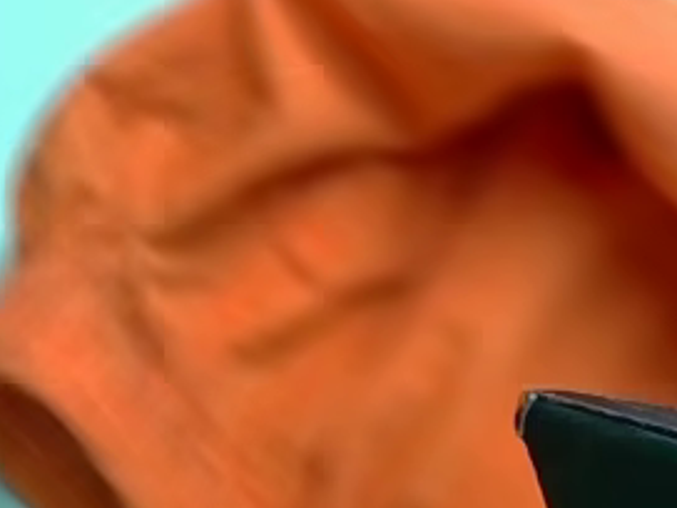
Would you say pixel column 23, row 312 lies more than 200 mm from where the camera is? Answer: No.
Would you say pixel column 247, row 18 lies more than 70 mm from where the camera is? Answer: Yes.
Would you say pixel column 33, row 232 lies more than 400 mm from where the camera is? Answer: No.
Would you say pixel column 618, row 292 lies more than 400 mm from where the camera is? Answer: No.
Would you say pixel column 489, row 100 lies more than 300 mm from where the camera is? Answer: No.
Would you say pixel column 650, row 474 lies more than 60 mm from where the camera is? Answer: Yes.
